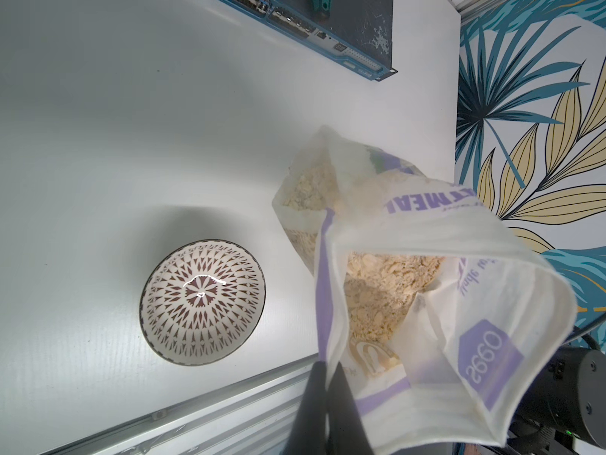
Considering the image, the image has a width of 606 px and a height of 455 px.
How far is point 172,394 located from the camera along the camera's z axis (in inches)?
11.69

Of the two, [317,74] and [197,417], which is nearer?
[197,417]

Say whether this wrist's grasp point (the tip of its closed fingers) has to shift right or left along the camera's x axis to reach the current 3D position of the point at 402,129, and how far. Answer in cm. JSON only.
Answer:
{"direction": "right", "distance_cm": 19.5}

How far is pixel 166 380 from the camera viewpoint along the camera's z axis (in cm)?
29.3

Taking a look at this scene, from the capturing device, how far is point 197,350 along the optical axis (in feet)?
0.872

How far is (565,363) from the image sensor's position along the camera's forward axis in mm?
165

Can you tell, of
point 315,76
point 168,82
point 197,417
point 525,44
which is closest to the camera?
point 168,82

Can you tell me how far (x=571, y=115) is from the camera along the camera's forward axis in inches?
18.70

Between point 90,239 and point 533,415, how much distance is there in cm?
40.0

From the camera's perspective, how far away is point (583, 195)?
460mm

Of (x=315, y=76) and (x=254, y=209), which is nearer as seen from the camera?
(x=254, y=209)

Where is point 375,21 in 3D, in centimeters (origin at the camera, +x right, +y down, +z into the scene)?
(11.5, -30.1, 38.8)

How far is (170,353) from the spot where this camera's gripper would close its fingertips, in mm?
205

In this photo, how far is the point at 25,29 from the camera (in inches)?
8.99

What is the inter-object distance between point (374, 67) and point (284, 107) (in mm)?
177

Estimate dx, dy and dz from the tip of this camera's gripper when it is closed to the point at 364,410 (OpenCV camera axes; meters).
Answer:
(0.020, 0.027, 0.019)

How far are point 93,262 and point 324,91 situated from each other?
1.154ft

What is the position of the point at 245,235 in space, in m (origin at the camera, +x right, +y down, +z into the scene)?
(-0.071, 0.009, 0.335)

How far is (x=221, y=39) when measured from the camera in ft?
1.017

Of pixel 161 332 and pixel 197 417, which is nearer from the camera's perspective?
pixel 161 332

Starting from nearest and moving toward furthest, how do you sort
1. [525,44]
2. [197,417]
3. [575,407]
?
[575,407] → [197,417] → [525,44]

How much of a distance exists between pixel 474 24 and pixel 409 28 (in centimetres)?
29.5

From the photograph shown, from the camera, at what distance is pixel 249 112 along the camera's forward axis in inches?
13.02

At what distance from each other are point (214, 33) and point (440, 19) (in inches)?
22.01

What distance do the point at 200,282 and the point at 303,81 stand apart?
29.2 centimetres

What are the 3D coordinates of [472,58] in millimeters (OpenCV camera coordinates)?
(454, -422, 640)

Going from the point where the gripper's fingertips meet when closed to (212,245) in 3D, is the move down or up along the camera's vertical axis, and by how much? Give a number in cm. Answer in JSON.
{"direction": "up", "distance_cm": 3.4}
